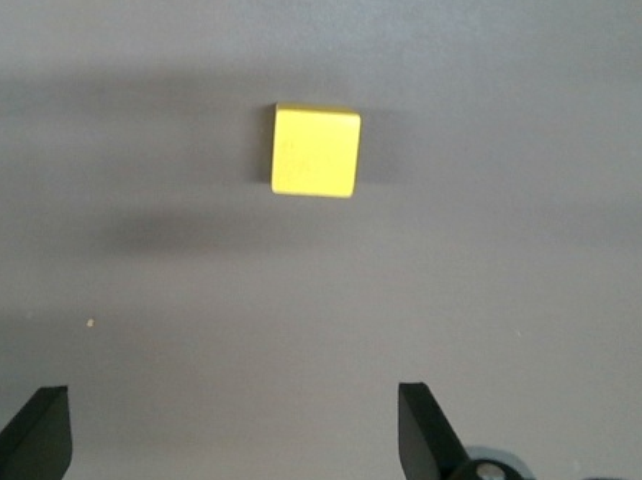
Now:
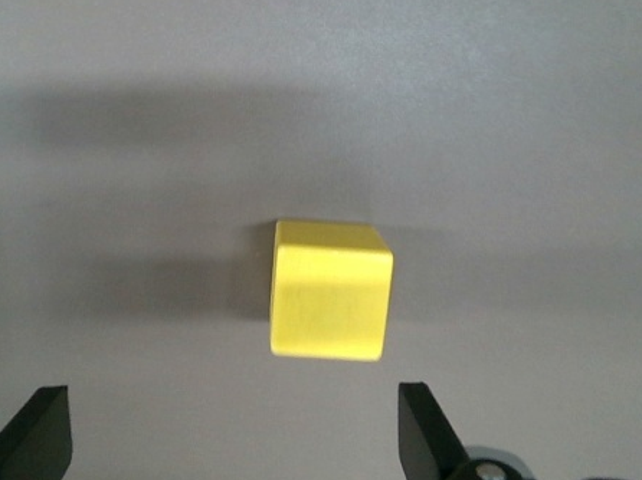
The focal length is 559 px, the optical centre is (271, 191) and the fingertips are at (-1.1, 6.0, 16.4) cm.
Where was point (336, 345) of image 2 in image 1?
[319, 185]
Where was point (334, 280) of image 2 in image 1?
[318, 135]
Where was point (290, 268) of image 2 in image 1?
[285, 125]
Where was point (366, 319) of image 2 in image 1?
[341, 164]
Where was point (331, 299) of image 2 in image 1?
[316, 149]
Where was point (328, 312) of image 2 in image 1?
[314, 159]
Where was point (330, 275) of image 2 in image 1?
[315, 131]
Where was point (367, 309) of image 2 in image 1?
[342, 156]
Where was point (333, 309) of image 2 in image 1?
[317, 157]
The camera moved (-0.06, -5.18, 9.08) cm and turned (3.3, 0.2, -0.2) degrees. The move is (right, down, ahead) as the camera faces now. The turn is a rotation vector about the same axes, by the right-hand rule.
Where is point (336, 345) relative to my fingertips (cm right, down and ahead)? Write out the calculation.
Same point in image 1: (319, 185)
Lens distortion: small
Corrected for the turn = (319, 185) rotated by (-3.3, -0.2, 0.2) degrees = (317, 217)
Parallax in y = 217 - 345 = -128 px
Pixels from centre = 217 - 191 = 26 px
Depth = (focal length × move down - pixels from centre × move ahead) / parallax = (559 × (-5.18) - 26 × 9.08) / (-128) = (-2895.62 - 236.08) / (-128) = -3131.7 / (-128) = 24.5 cm
Right of the camera = (x - centre x) × depth / focal length = (336 - 271) × 24.5 / 559 = 2.8 cm
Down from the camera = (y - centre y) × depth / focal length = (345 - 191) × 24.5 / 559 = 6.7 cm
Offset = (right, down, depth) - fingertips = (2.8, 6.7, 24.5) - (-1.1, 6.0, 16.4) = (3.9, 0.7, 8.1) cm
Between the fingers? no
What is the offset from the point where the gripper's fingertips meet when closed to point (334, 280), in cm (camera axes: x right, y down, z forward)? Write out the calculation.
Same point in image 1: (318, 135)
Lens distortion: small
Corrected for the turn = (318, 135) rotated by (-3.3, -0.2, 0.2) degrees = (316, 168)
Parallax in y = 168 - 280 = -112 px
Pixels from centre = 168 - 191 = -23 px
Depth = (focal length × move down - pixels from centre × move ahead) / parallax = (559 × (-5.18) - (-23) × 9.08) / (-112) = (-2895.62 - (-208.84)) / (-112) = -2686.78 / (-112) = 24.0 cm
Right of the camera = (x - centre x) × depth / focal length = (334 - 271) × 24.0 / 559 = 2.7 cm
Down from the camera = (y - centre y) × depth / focal length = (280 - 191) × 24.0 / 559 = 3.8 cm
Offset = (right, down, depth) - fingertips = (2.7, 3.8, 24.0) - (-1.1, 6.0, 16.4) = (3.8, -2.2, 7.6) cm
Between the fingers? no
